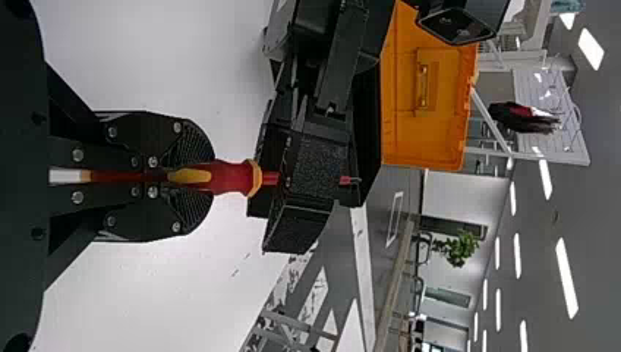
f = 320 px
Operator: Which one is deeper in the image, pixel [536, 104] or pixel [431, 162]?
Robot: Looks like pixel [536, 104].
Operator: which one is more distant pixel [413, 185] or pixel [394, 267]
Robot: My answer is pixel [413, 185].
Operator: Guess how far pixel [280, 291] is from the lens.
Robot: Somewhere near 7.8 feet.
